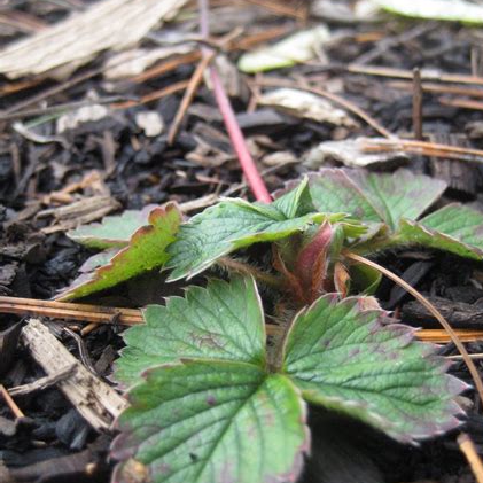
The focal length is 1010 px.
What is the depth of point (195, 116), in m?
0.36
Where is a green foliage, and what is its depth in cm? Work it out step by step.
Location: (320, 352)
Endpoints: (114, 456), (458, 204)
Span in the image = sqrt((458 - 114)**2 + (456 - 204)**2) = 426 px
True span ~ 10.2 cm
Depth = focal length * true span / span in the image = 1010 * 10.2 / 426 = 24.2 cm
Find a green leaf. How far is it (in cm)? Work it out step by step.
Location: (209, 442)
Endpoints: (115, 474), (303, 410)
Span in the image = sqrt((303 - 115)**2 + (474 - 410)**2) = 199 px
True span ~ 4.4 cm
Depth = focal length * true span / span in the image = 1010 * 4.4 / 199 = 22.3 cm
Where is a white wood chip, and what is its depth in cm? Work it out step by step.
Location: (78, 379)
Endpoints: (25, 326), (113, 420)
Span in the image = sqrt((113 - 25)**2 + (420 - 326)**2) = 129 px
True span ~ 3.2 cm
Depth = focal length * true span / span in the image = 1010 * 3.2 / 129 = 25.1 cm
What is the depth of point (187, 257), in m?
0.26
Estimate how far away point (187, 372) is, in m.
0.23
